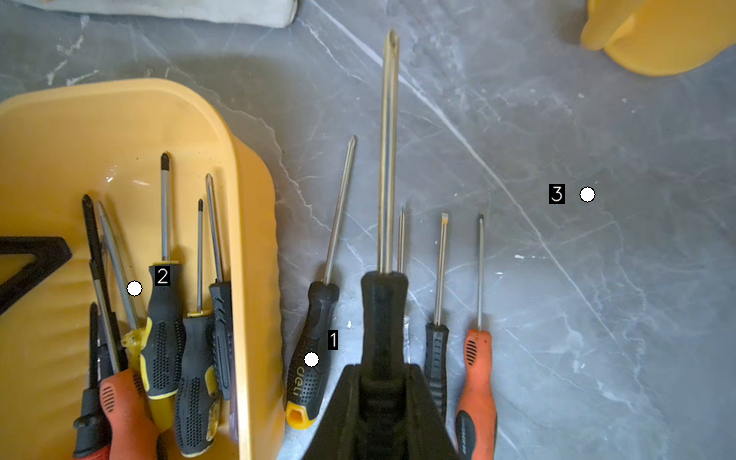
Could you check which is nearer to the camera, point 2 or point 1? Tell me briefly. Point 1 is closer to the camera.
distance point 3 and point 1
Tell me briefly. The distance is about 212 mm.
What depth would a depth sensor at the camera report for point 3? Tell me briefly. Maybe 178 mm.
